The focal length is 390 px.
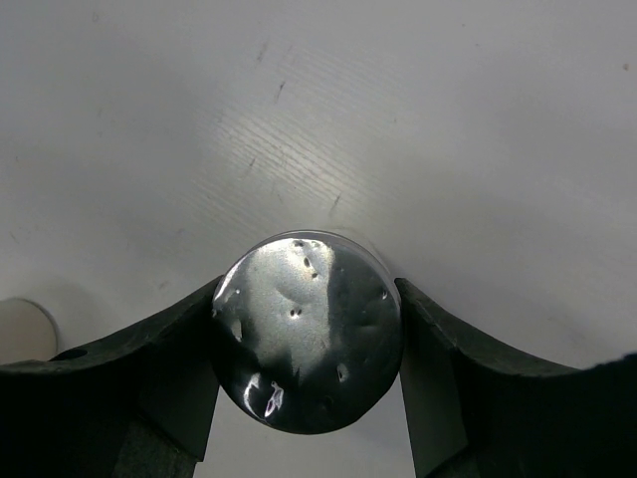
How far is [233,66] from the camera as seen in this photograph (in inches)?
10.19

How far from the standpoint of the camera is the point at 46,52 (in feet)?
0.88

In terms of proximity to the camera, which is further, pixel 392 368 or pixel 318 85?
pixel 318 85

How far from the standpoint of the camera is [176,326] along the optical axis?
0.314ft

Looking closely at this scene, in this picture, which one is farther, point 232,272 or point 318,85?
point 318,85

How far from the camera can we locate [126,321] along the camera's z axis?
271mm

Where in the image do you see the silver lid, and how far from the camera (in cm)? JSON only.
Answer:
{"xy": [306, 331], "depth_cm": 11.3}

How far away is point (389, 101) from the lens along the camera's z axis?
253 mm

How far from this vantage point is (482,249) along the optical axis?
0.832ft

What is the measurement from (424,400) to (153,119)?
0.819 feet

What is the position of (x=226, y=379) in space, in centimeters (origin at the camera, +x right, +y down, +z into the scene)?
(-2.9, 4.2, 11.4)

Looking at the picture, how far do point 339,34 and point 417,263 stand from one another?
0.16m

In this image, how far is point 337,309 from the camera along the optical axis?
113 millimetres

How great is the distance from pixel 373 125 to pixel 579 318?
18.3 cm

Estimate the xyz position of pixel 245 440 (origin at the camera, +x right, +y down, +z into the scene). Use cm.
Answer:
(-5.6, 14.1, 26.8)

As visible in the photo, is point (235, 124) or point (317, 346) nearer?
point (317, 346)

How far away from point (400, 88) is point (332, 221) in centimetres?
9.7

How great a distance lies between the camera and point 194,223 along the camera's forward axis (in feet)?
0.87
